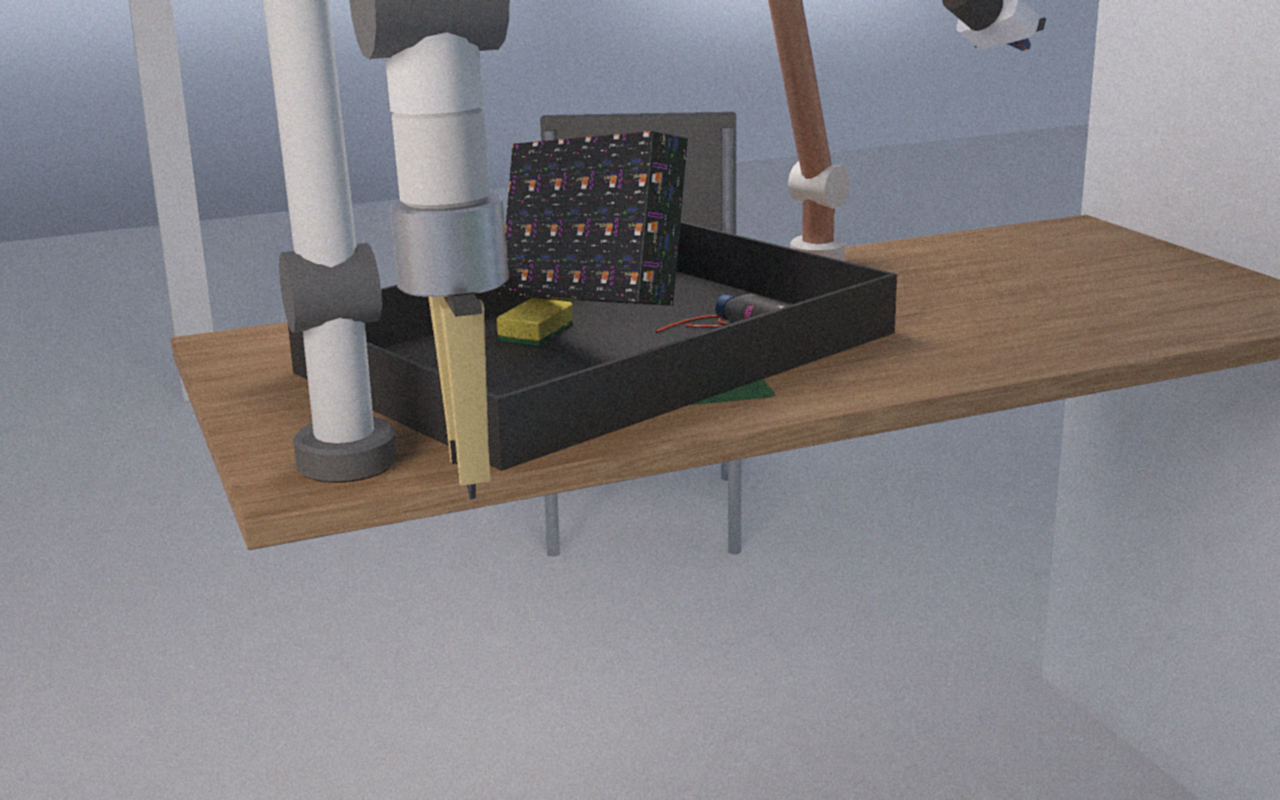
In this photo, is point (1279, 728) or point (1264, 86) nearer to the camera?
point (1264, 86)

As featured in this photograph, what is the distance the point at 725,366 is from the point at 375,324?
44.0 cm

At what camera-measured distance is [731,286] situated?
2.032 metres

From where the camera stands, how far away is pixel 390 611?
2956 mm

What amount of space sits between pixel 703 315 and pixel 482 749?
96.7 centimetres

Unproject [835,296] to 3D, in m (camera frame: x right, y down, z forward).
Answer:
(0.226, -0.120, 1.750)

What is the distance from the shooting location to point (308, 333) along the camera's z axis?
4.681ft

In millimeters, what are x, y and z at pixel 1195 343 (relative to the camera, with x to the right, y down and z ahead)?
(656, -67, 1786)

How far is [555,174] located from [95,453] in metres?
2.345

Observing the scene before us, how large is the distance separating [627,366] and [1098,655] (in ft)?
4.352

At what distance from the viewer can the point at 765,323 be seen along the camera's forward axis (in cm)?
168.0

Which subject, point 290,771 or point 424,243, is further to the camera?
point 290,771

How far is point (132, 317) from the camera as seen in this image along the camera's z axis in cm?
480.1

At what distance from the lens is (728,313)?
1.838 meters

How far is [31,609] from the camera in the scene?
2994mm

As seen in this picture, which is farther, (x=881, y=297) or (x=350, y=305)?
(x=881, y=297)

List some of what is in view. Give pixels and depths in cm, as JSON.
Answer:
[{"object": "sponge", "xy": [535, 321], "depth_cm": 180.9}]

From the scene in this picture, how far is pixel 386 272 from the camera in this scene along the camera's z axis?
5.231m
